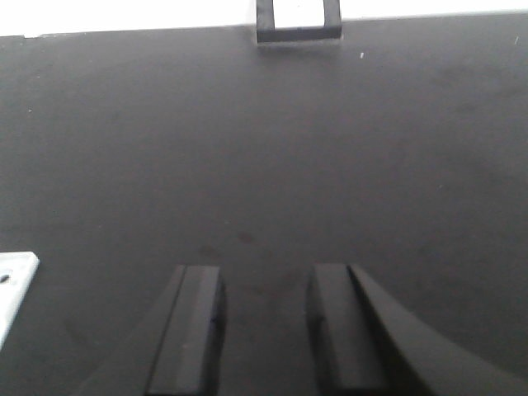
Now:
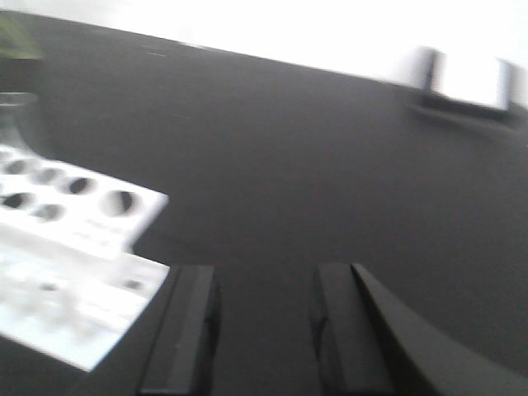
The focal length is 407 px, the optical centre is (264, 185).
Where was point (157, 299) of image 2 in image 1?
on the gripper
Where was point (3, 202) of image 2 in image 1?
out of view
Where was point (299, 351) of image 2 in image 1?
[161, 277]
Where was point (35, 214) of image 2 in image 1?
out of view
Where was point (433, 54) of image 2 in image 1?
out of view
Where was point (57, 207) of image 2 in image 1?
out of view
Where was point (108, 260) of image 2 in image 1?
out of view
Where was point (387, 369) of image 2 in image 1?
on the gripper
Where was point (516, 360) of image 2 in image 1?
[336, 219]
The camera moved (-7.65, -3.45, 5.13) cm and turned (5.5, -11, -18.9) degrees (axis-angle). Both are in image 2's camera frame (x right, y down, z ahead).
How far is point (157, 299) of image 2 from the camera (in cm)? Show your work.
Same point in image 1: it moves with the camera, so can't triangulate
Estimated depth ≈ 9.7 cm
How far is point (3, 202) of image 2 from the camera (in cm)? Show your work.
Same point in image 1: out of view, so can't triangulate
Estimated depth ≈ 28.6 cm
